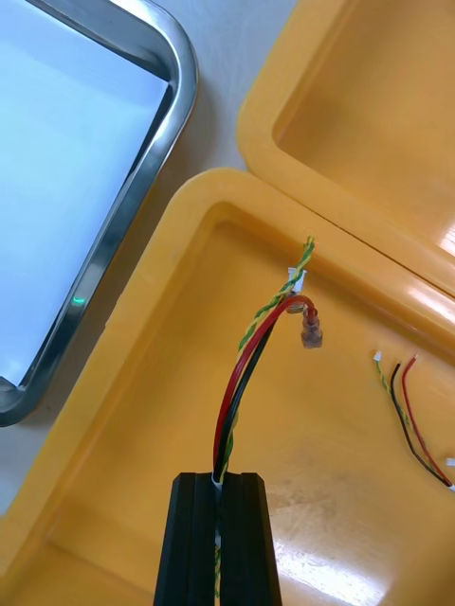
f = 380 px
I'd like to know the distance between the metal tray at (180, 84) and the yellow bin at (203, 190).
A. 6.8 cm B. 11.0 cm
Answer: A
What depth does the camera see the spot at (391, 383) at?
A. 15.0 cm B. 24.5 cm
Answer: B
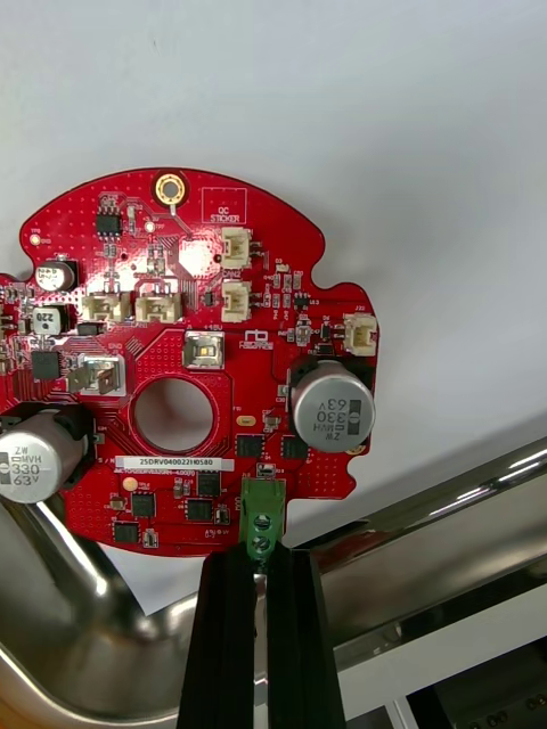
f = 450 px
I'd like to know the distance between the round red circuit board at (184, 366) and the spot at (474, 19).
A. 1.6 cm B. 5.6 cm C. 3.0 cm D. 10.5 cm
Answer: D
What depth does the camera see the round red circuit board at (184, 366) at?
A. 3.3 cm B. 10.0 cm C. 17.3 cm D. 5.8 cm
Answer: B
